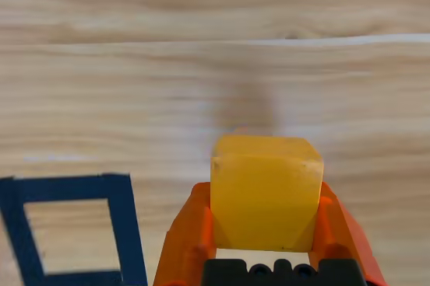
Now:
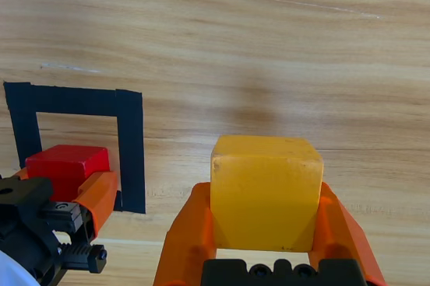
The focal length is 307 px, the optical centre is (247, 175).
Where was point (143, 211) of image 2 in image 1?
[145, 285]
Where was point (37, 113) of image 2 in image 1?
[25, 205]
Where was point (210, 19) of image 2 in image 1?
[190, 95]
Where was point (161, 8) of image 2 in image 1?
[138, 91]
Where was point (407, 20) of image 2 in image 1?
[397, 73]
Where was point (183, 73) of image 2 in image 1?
[168, 151]
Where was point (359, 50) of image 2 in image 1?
[350, 109]
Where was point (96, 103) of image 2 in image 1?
[83, 189]
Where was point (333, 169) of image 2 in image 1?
hidden
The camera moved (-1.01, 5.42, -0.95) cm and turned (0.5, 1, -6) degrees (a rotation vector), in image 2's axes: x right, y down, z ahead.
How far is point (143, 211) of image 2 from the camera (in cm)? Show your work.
Same point in image 1: (145, 285)
Lens distortion: small
Corrected for the turn = (145, 285) rotated by (-0.5, -1, 6) degrees = (127, 277)
Disparity in y = 277 - 211 = 66 px
Pixels from centre = 277 - 175 = 102 px
Depth = (focal length · move down - pixels from centre · move ahead) / disparity = (307 · 5.42 - 102 · (-0.95)) / 66 = (1663.94 - (-96.9)) / 66 = 1760.84 / 66 = 26.7 cm
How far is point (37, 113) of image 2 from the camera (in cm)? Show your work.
Same point in image 1: (25, 205)
Lens distortion: small
Corrected for the turn = (25, 205) rotated by (-0.5, -1, 6) degrees = (15, 184)
Disparity in y = 184 - 113 = 71 px
Pixels from centre = 184 - 175 = 9 px
Depth = (focal length · move down - pixels from centre · move ahead) / disparity = (307 · 5.42 - 9 · (-0.95)) / 71 = (1663.94 - (-8.55)) / 71 = 1672.49 / 71 = 23.6 cm
